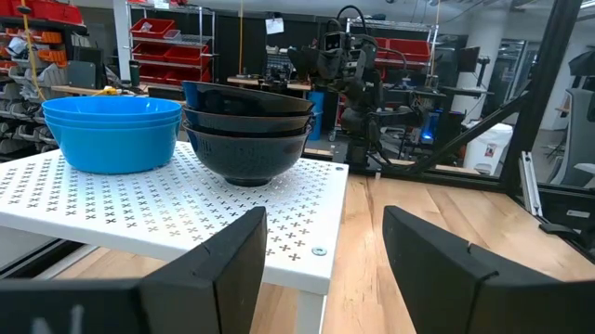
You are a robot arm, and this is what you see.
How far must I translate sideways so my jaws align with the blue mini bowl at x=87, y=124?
0.191m to the left.
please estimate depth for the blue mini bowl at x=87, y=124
0.253m.
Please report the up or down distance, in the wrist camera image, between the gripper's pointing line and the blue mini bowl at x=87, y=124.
0.005m up.
